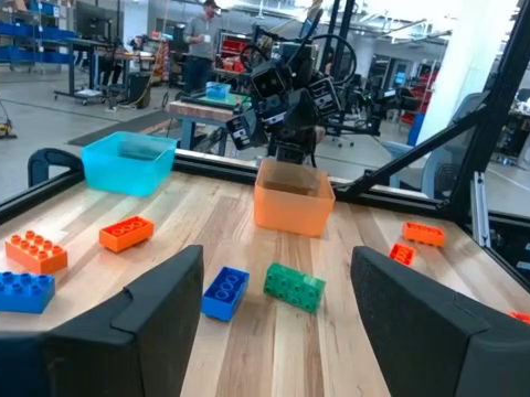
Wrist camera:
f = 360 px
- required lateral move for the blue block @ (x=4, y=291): left
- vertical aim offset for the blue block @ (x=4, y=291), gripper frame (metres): 0.130 down
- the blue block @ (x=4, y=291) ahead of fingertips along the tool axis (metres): 0.175
